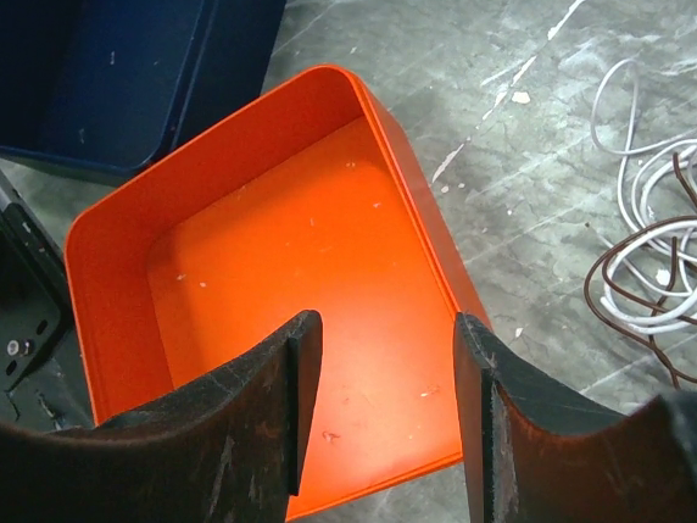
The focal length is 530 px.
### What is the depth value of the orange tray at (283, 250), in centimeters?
It's 30.4 cm away.

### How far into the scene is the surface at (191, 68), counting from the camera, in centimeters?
Roughly 28.5 cm.

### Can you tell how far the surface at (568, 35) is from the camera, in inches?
10.1 in from the camera.

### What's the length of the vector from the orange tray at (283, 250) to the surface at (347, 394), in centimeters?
Straight line: 8.8 cm.

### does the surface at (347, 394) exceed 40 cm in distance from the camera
No.

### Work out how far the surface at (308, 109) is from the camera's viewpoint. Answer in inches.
10.8 in from the camera.

